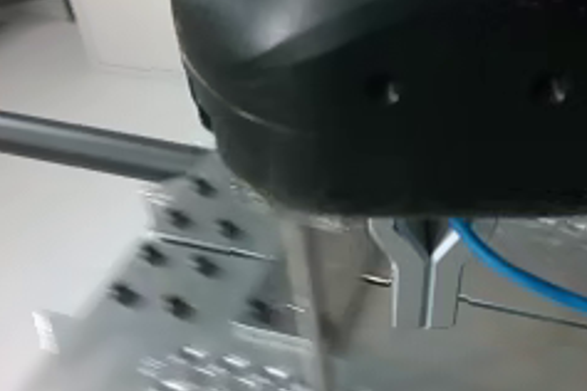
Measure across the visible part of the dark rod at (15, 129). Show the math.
True size ≈ 2.8 cm
Opposite edges: (11, 152), (19, 114)
Apparent size = sqrt((19 - 11)^2 + (152 - 114)^2) = 39 px
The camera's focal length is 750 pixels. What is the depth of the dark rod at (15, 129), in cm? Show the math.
Depth = focal length * true size / apparent size = 750 * 2.8 / 39 = 53.8 cm
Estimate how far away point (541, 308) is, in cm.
35.6
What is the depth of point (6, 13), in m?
2.168
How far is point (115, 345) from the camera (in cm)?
34.9
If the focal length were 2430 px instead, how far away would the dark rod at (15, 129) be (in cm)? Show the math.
Depth = focal length * true size / apparent size = 2430 * 2.8 / 39 = 174.5 cm
